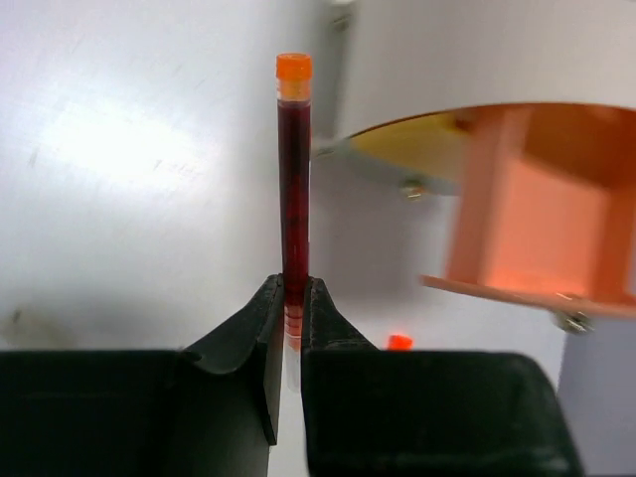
Operator: How far is the thin red pen at (294, 199) from the peach-orange drawer at (537, 229)?
Robot: Around 224 mm.
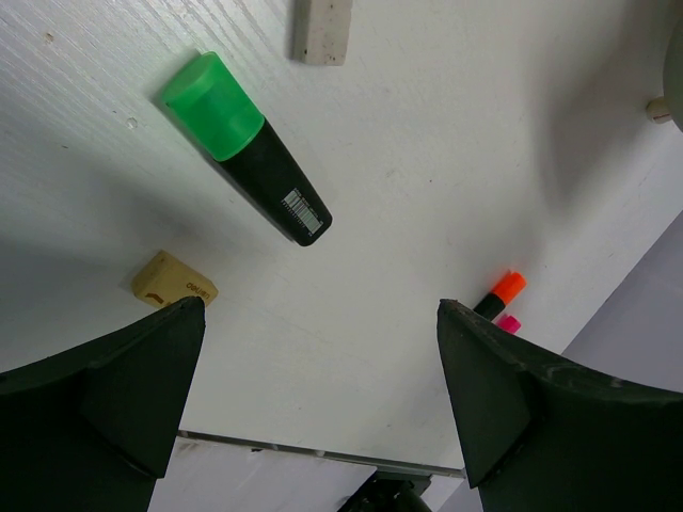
Operator: How far is the green-capped highlighter at (248, 149) from the tan block at (174, 282)?
Robot: Around 68 mm.
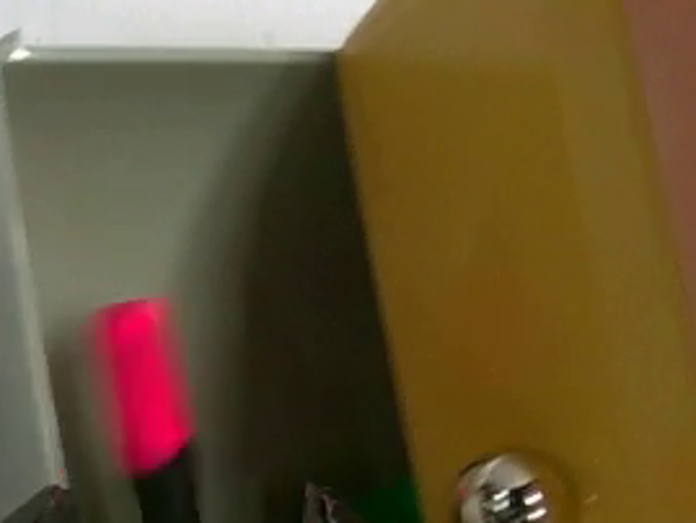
Operator: How far is the point at (360, 454) from the point at (404, 125)?
Robot: Around 107 mm.
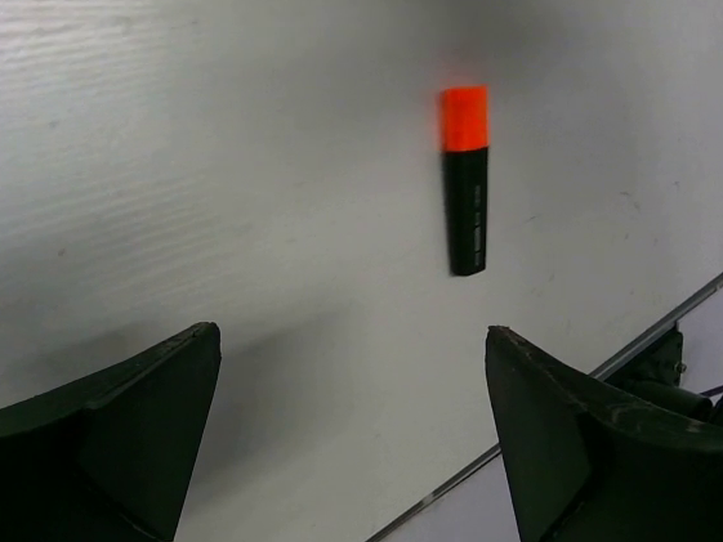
Operator: How far is the point at (223, 8) from the orange cap at (465, 119)?
Robot: Around 129 mm.
